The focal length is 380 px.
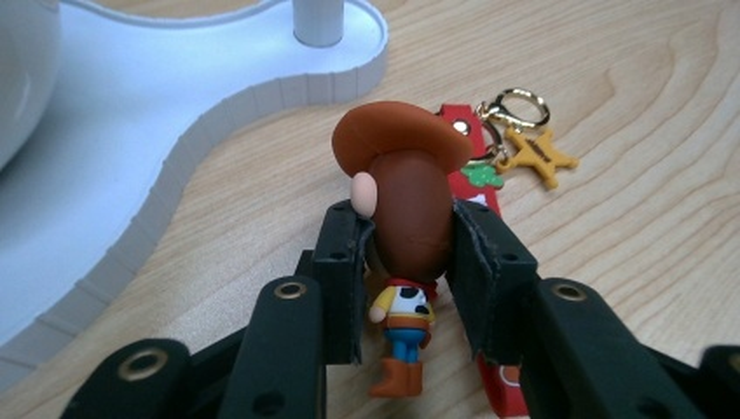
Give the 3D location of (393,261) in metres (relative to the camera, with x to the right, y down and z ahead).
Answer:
(0.005, 0.012, 0.086)

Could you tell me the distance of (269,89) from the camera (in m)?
0.140

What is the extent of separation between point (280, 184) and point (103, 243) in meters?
0.054

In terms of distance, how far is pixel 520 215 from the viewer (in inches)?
5.23

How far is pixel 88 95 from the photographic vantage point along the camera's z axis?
127mm

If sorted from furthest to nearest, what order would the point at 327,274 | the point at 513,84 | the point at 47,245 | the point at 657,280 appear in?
1. the point at 513,84
2. the point at 657,280
3. the point at 47,245
4. the point at 327,274

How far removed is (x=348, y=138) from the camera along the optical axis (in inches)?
3.60

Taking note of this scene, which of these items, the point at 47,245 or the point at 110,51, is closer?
the point at 47,245

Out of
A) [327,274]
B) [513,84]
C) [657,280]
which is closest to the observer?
[327,274]

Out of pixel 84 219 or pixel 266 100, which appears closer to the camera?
pixel 84 219

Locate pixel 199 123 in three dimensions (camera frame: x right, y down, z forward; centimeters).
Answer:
(-5.7, -2.9, 12.7)

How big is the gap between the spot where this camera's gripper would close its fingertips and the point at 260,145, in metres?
0.064

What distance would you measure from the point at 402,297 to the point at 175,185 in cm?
8.3

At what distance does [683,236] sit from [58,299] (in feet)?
0.631

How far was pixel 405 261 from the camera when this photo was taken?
0.085 meters

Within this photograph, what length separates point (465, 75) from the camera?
6.70 inches

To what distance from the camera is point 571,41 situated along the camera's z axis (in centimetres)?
19.2

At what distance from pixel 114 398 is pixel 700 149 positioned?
0.211 metres

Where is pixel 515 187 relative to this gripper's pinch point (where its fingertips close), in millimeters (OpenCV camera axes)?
(44, -16, 25)

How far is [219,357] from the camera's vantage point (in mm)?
65

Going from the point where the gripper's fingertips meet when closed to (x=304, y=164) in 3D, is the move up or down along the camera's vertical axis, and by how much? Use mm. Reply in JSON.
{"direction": "up", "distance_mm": 24}

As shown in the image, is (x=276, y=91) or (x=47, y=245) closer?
(x=47, y=245)

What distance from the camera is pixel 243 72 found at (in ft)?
0.457

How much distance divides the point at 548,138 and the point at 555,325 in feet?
0.353

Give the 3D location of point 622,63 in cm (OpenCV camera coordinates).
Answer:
(12.4, -7.2, 18.6)

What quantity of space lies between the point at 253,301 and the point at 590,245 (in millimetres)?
112

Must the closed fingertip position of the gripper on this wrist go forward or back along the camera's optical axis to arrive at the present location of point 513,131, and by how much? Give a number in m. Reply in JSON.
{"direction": "forward", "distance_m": 0.035}
